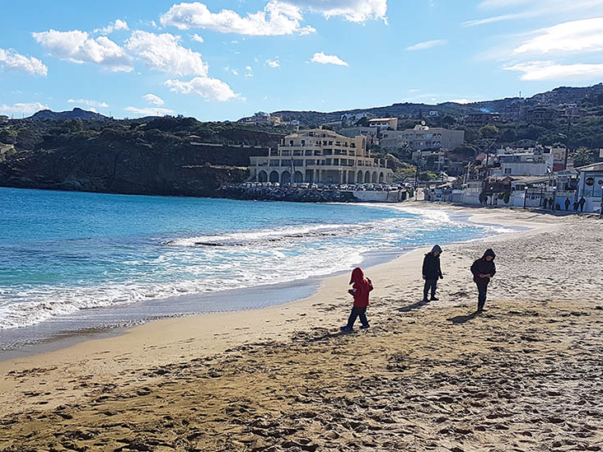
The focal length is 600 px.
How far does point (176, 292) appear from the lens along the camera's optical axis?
15221 mm

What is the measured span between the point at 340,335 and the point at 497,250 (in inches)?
665

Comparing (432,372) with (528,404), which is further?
(432,372)

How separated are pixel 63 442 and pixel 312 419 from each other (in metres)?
2.23

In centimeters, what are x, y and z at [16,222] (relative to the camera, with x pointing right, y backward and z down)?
(-2018, -4143, -22)

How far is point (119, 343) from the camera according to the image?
9906 millimetres

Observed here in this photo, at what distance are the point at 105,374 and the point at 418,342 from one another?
14.6ft

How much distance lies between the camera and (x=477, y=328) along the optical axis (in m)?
9.56

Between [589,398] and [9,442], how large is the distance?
5520 mm

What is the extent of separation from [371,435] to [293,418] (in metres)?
0.80

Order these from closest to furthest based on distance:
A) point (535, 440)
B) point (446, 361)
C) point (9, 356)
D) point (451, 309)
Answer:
point (535, 440), point (446, 361), point (9, 356), point (451, 309)

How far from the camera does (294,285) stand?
16859 millimetres

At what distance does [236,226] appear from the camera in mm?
43526

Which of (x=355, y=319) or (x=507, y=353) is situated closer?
(x=507, y=353)

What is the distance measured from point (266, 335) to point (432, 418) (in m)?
4.92

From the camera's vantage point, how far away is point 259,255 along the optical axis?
2452 cm

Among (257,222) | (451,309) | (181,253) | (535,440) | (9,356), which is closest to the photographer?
(535,440)

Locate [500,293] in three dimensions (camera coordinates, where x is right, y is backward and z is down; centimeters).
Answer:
(436, -1338, 151)

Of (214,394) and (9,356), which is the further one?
(9,356)

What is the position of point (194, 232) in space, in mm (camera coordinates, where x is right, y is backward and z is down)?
(-6748, -37525, 450)

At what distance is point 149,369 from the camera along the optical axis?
7.97 m

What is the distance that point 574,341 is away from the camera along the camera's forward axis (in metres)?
8.40

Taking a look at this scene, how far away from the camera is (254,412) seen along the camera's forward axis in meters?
5.75
